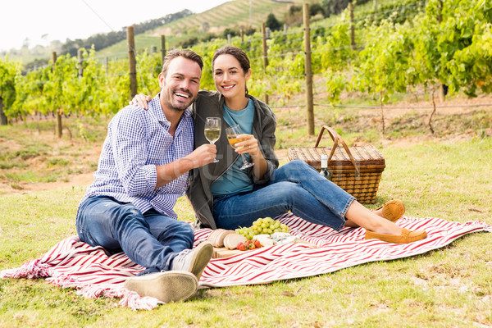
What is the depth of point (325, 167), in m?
4.184
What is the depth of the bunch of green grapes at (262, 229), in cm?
335.2
